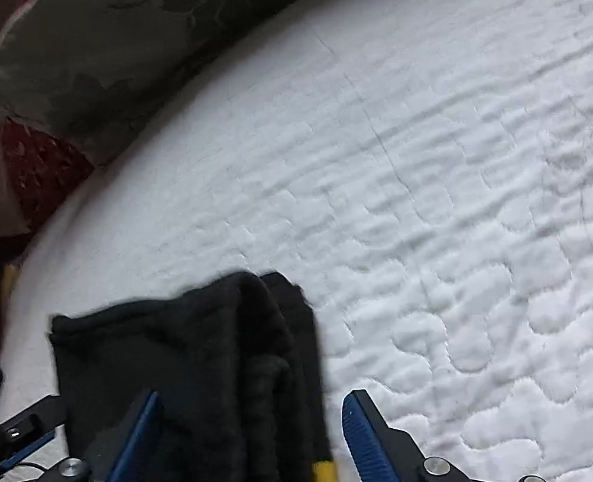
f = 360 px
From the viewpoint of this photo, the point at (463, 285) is 0.13 metres away.
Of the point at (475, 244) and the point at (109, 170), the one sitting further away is the point at (109, 170).
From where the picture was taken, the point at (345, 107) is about 0.20 metres away.
